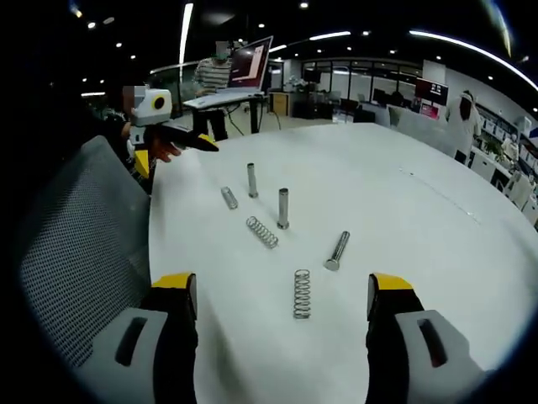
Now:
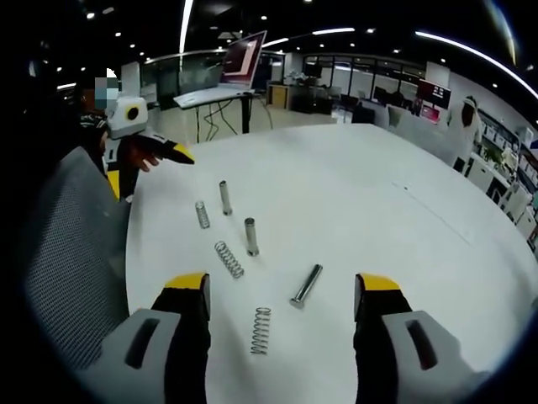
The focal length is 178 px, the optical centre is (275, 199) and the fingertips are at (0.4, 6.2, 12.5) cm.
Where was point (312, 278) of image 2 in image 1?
[342, 242]
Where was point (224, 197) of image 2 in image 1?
[250, 180]
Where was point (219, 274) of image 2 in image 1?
[252, 247]
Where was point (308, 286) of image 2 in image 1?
[341, 248]
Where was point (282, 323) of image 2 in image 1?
[321, 285]
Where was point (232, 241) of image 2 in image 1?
[262, 217]
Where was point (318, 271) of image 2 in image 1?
[346, 236]
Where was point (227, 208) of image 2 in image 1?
[253, 191]
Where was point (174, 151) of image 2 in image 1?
[199, 139]
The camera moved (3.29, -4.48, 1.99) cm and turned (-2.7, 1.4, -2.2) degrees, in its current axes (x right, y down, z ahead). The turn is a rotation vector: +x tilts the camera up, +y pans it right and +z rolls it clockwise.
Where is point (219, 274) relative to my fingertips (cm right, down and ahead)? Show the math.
In image 1: (252, 247)
Lens distortion: too large to triangulate
Estimated depth ~ 19.6 cm
Right of the camera ~ -6.8 cm
Down from the camera ~ 9.2 cm
Offset = (right, down, depth) - fingertips = (-6.8, 9.2, 19.6) - (0.4, 6.2, 12.5) = (-7.2, 3.0, 7.1) cm
If I closed now, would that point be between the fingertips? no
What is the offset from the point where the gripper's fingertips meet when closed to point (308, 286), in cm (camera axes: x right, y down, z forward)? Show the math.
In image 1: (341, 248)
Lens distortion: too large to triangulate
Estimated depth ~ 18.2 cm
Right of the camera ~ 3.8 cm
Down from the camera ~ 9.8 cm
Offset = (right, down, depth) - fingertips = (3.8, 9.8, 18.2) - (0.4, 6.2, 12.5) = (3.4, 3.6, 5.7) cm
If I closed now, would that point be between the fingertips? no
